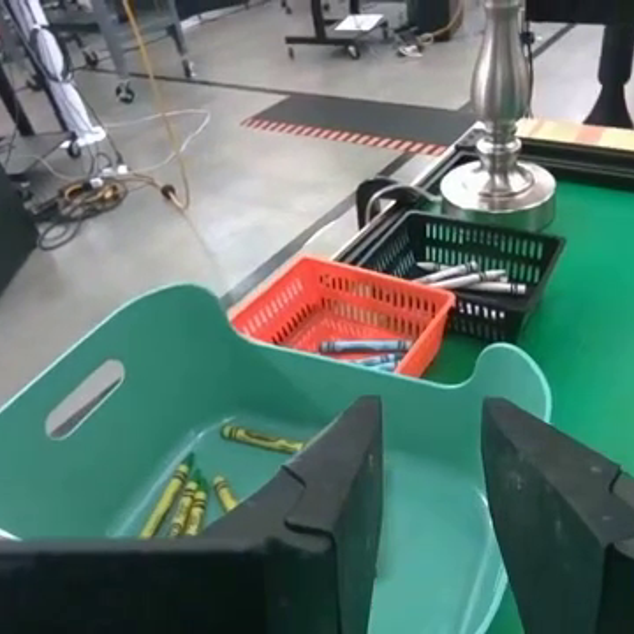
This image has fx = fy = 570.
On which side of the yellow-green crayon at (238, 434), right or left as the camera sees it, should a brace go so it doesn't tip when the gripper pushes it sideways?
left
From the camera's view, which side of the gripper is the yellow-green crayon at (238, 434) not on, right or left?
right
